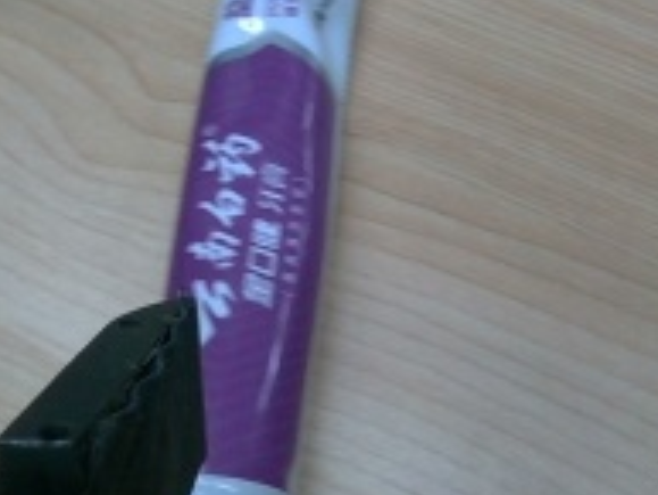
the spot at column 151, row 66 to the spot at column 352, row 302 depth separation	0.040 m
sensor-to-spot at column 455, row 431 distance	0.159 m
est. distance the spot at column 39, row 165 to the spot at column 151, row 66	0.042 m
